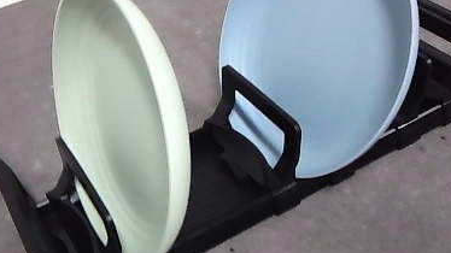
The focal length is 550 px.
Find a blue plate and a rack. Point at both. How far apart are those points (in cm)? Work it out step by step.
Blue plate: pixel (320, 28), depth ≈ 44.9 cm
Rack: pixel (239, 190), depth ≈ 45.3 cm
Difference in the image plane ≈ 14.9 cm
Depth difference = 45.3 - 44.9 = 0.4 cm
Straight-line distance = sqrt(difference in the image plane^2 + depth difference^2) = sqrt(14.9^2 + 0.4^2) = 14.9 cm
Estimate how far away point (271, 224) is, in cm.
43.4
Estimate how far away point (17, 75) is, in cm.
62.0
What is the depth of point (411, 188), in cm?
44.4
